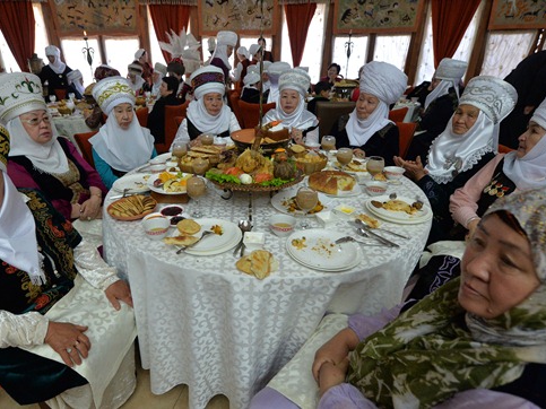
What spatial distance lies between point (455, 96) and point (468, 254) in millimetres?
5095

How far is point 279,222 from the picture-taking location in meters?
1.75

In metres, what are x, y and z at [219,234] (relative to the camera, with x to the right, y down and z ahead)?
(-0.28, 0.16, 1.66)

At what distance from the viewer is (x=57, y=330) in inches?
58.6

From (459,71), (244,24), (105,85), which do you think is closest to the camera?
(105,85)

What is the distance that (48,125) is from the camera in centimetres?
245

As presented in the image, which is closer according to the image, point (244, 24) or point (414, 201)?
point (414, 201)

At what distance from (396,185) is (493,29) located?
10.9m

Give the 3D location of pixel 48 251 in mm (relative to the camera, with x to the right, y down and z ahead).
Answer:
(-1216, 254, 1710)

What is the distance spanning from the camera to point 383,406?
3.81 ft

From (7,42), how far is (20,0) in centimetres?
141

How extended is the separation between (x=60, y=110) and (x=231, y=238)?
5645mm

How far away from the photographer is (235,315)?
1459 millimetres

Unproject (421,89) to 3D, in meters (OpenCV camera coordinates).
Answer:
(3.93, -3.04, 8.50)

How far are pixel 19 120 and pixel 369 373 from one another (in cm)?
287

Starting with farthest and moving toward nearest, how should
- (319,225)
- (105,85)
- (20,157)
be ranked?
1. (105,85)
2. (20,157)
3. (319,225)

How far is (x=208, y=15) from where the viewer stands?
11.7 metres

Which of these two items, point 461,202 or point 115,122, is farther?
point 115,122

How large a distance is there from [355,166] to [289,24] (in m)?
10.9

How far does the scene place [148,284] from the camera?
158 centimetres

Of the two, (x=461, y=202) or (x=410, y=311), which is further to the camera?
(x=461, y=202)

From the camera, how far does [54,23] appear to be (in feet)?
33.9

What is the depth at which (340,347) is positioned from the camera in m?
1.43
